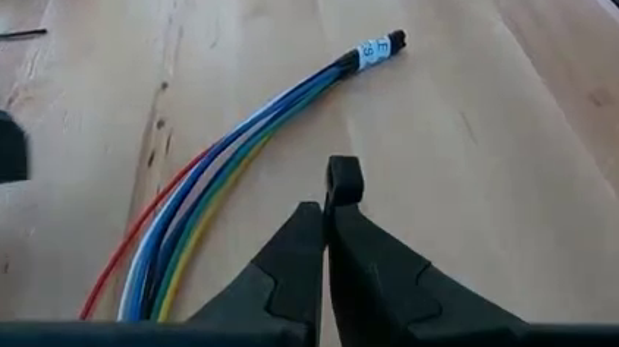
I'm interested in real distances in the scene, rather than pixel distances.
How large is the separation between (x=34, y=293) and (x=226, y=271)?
75 millimetres

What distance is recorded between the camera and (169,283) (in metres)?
0.171

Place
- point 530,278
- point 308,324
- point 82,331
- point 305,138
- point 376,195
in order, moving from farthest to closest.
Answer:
point 305,138 > point 376,195 > point 530,278 > point 308,324 > point 82,331

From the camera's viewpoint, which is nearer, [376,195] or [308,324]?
[308,324]

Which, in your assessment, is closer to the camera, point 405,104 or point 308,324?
point 308,324

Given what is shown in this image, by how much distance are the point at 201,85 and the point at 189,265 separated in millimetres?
100

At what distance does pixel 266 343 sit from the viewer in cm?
3.5

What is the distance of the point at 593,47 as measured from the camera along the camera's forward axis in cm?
22.0

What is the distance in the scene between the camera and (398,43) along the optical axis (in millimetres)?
230

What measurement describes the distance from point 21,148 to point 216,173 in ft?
0.262

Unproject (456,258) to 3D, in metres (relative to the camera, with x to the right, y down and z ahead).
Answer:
(0.050, 0.029, 0.168)

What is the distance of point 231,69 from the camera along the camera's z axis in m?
0.241

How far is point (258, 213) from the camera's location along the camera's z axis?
0.188 metres

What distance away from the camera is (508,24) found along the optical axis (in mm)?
237

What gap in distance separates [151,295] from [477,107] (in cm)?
15.2

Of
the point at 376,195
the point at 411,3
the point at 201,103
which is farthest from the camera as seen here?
the point at 411,3

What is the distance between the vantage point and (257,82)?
0.233 m

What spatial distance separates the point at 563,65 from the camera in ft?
0.708

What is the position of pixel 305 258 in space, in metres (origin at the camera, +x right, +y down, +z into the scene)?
(-0.001, 0.013, 0.077)

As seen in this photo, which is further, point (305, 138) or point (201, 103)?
point (201, 103)

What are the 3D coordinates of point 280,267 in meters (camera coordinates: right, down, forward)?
(-0.004, 0.014, 0.073)

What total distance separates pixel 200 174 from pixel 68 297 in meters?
0.068

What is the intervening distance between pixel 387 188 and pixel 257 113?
2.64 inches
